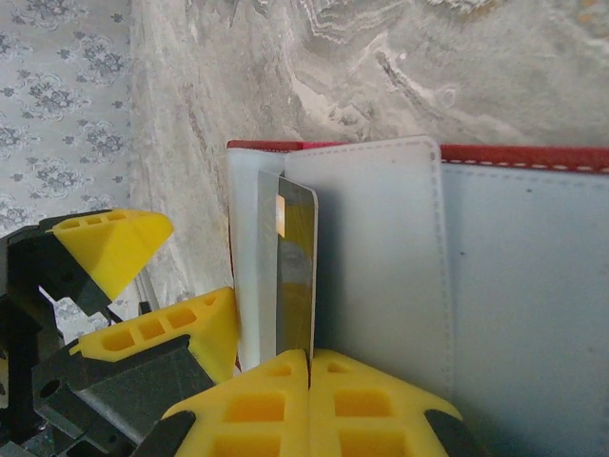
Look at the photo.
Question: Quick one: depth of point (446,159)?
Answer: 7.0 centimeters.

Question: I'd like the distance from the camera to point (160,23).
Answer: 31.4 centimeters.

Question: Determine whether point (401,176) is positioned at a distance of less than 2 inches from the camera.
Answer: No.

